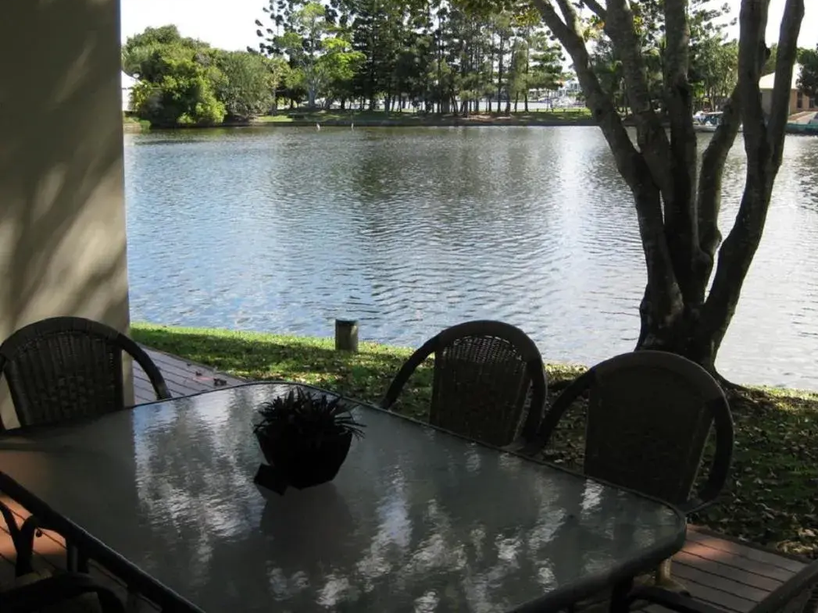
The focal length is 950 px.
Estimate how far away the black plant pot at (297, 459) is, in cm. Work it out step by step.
Edge pixels: (256, 437), (353, 437)
True size: about 18.4 cm
Apparent size = 353 - 256 = 97 px
Distance from the camera = focal length * true size / apparent size = 950 * 18.4 / 97 = 180.2 cm
